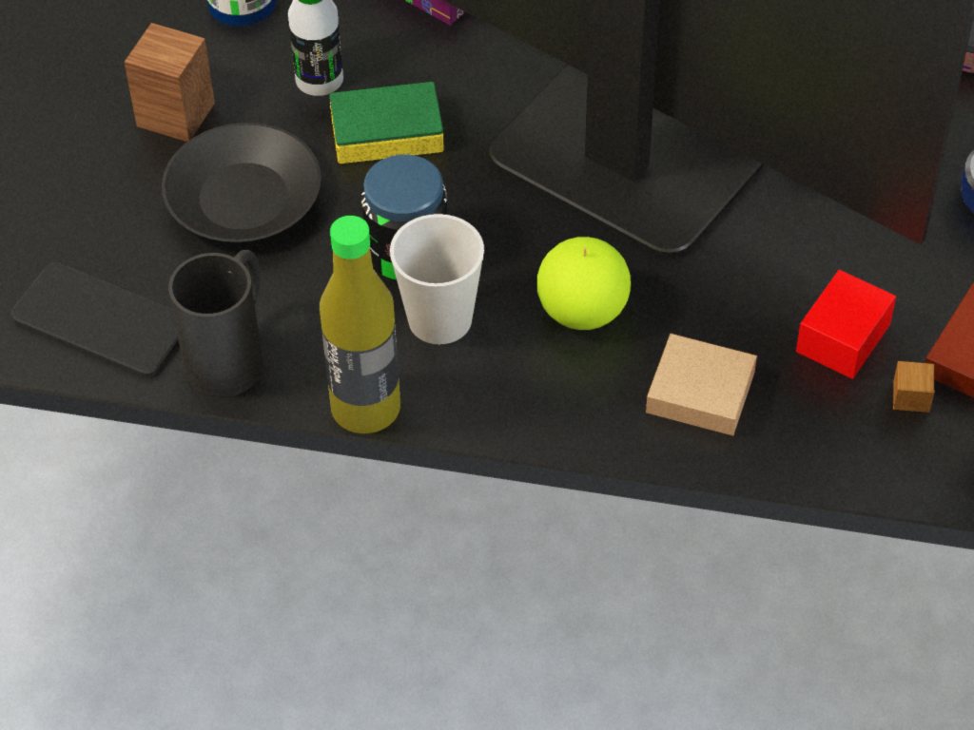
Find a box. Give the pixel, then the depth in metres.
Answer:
[701, 384], 1.942 metres

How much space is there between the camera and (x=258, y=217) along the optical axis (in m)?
2.089

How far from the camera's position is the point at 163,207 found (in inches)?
82.76

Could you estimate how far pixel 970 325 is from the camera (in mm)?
1977

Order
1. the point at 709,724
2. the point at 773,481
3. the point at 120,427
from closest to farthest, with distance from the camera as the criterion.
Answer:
the point at 773,481, the point at 709,724, the point at 120,427

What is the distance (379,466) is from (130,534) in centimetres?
33.3

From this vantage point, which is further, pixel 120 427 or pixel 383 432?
pixel 120 427

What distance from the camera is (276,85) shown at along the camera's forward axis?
86.39 inches

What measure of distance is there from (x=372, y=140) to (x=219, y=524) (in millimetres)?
959

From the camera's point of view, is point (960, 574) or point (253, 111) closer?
point (253, 111)

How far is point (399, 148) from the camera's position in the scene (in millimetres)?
2125

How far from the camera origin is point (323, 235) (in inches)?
81.89

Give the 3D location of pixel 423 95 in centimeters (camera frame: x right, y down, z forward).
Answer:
(-5.9, -25.2, 214.1)

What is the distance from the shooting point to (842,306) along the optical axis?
197.0cm

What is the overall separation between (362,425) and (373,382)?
5.9 cm

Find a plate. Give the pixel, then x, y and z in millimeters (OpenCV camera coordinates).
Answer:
(241, 182), at (-227, -169, 2115)

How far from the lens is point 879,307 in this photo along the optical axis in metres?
1.969

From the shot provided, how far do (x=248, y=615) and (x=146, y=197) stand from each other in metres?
0.884

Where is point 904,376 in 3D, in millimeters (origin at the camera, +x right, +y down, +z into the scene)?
(353, 10, 1938)
